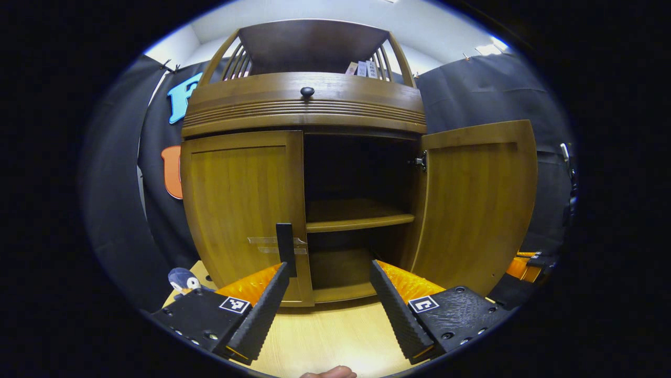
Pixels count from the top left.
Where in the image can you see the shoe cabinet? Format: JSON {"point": [306, 107]}
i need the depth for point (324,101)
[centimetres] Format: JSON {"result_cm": 25.3}
